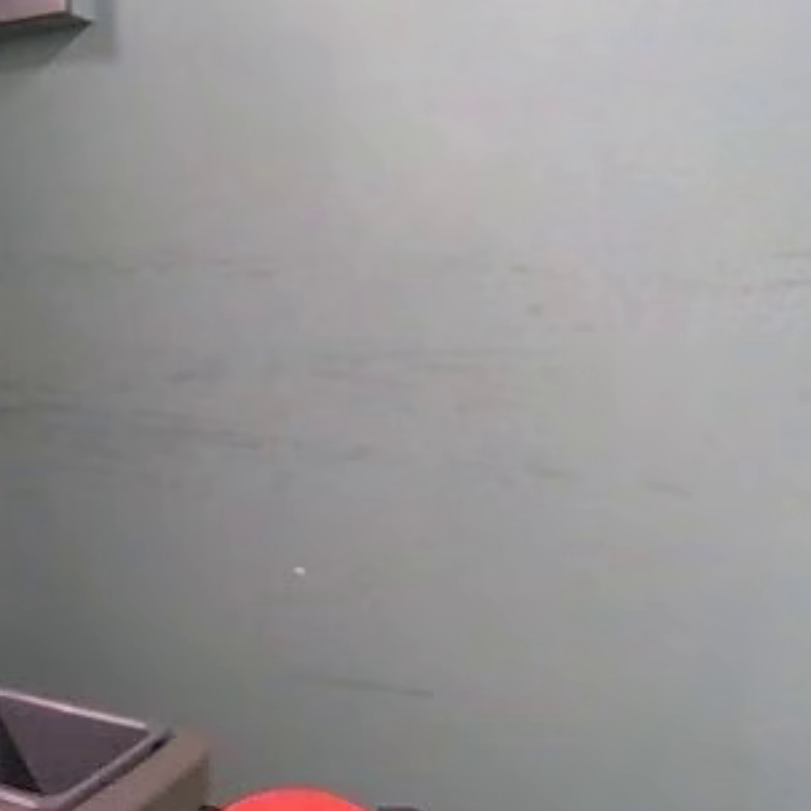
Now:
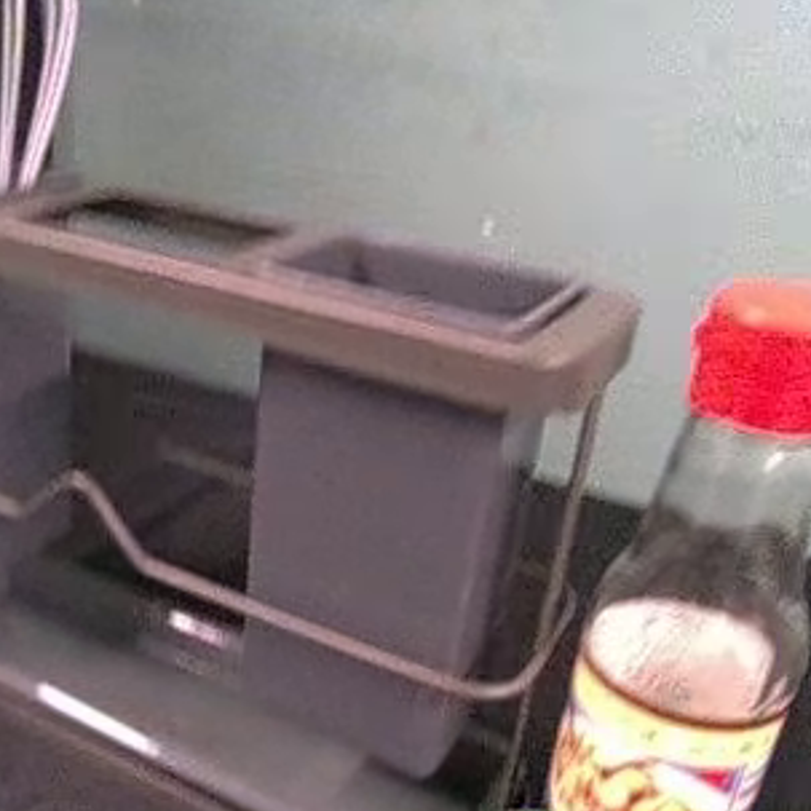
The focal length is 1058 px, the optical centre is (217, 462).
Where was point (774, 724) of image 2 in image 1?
out of view
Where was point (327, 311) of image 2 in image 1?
out of view
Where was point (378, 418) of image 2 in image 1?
out of view
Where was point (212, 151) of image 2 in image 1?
[48, 515]
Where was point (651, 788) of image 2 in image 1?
out of view
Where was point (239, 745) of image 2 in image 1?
out of view
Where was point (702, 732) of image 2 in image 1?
out of view
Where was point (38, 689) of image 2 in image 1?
out of view
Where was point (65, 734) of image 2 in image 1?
out of view
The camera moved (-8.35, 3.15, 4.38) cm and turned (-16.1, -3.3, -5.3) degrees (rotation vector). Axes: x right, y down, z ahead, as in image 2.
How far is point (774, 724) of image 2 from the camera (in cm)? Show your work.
In image 1: out of view, so can't triangulate
Depth ≈ 23.2 cm
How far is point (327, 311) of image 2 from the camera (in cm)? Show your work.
In image 1: out of view, so can't triangulate
Depth ≈ 22.0 cm
